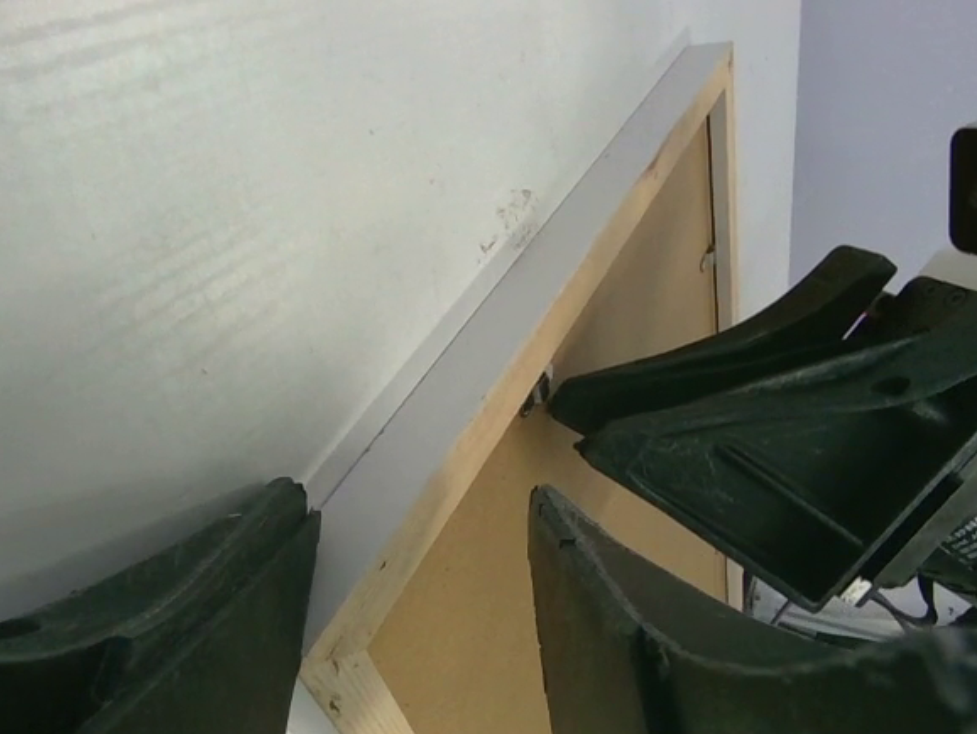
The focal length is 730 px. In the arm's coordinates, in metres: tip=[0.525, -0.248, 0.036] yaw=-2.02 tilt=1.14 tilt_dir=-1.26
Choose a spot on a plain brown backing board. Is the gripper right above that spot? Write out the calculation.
Plain brown backing board: pixel (455, 643)
Where the gripper would land: (366, 488)
Gap right in the image ≈ 0.039 m
Gap up in the image ≈ -0.055 m
Image right, in the arm's axes = (cos(yaw), sin(yaw)) = (cos(-2.02), sin(-2.02)) = (-0.434, -0.901)
Image up, in the arm's axes = (-sin(yaw), cos(yaw)) = (0.901, -0.434)
Move = gap right × image right + gap up × image up = 0.039 × (-0.434, -0.901) + (-0.055) × (0.901, -0.434) = (-0.066, -0.011) m
New position = tip + move = (0.525, -0.248) + (-0.066, -0.011) = (0.459, -0.259) m
Length of the move = √((-0.066)² + (-0.011)²) = 0.067 m
Lined up (within 0.02 m)? 0.067 ≥ 0.02, so no
